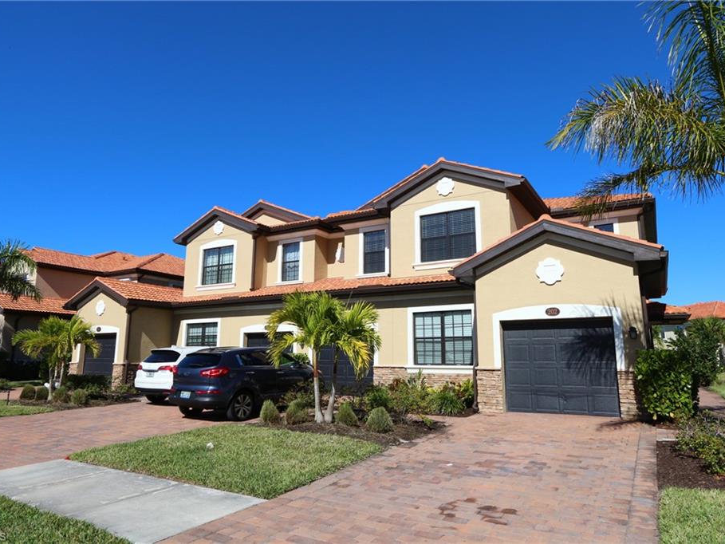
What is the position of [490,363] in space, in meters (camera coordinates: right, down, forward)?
(3.52, 2.51, 13.28)

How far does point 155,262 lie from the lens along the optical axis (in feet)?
99.1

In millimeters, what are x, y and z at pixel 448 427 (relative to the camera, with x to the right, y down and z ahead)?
(2006, 3615, 11281)

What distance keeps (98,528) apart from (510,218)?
14416 mm

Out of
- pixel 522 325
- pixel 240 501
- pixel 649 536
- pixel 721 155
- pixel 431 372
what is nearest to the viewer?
pixel 649 536

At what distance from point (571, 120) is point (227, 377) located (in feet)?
32.1

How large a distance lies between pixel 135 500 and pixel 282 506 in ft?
6.17

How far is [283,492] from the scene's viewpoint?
6375 millimetres

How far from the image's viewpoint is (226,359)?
1246cm

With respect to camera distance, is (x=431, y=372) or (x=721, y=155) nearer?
(x=721, y=155)

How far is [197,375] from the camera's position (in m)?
12.2

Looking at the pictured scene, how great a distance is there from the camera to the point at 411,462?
808 cm

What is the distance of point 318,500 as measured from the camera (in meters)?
6.12

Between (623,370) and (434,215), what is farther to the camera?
(434,215)

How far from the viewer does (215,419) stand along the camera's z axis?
12814 mm

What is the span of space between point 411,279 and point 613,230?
8.41 meters

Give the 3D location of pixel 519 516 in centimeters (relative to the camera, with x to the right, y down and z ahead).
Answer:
(180, 281, 557)

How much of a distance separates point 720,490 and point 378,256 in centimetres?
1416

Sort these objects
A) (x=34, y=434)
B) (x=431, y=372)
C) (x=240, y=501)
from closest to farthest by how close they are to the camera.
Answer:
(x=240, y=501) → (x=34, y=434) → (x=431, y=372)

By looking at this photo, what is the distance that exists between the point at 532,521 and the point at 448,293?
35.1 feet

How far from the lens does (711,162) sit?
8586 millimetres

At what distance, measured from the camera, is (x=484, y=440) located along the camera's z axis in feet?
31.6

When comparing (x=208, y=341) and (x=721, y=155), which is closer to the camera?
(x=721, y=155)
